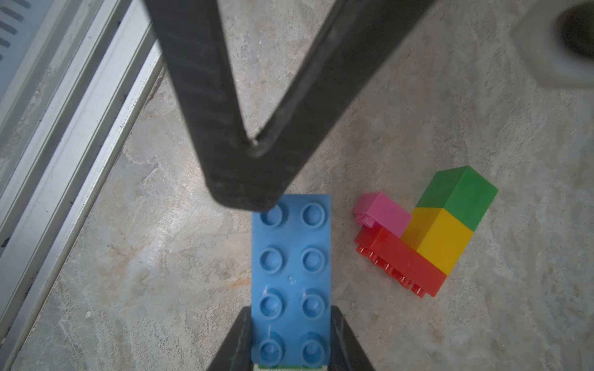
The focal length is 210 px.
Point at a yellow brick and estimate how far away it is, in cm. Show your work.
Position in the image: (440, 239)
Endpoints: (421, 255), (452, 215)
Size in pixels = √((452 - 421)² + (255 - 215)²) = 51 px
Actual size ≈ 3.9 cm
Distance = focal length · actual size / size in pixels = 210 · 3.9 / 51 = 16.1 cm
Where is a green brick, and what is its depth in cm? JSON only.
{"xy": [459, 193], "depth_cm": 16.6}
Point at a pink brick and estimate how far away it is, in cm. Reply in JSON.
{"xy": [384, 211], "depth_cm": 16.4}
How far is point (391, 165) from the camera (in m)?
0.198
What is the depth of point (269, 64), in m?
0.190
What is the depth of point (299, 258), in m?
0.085
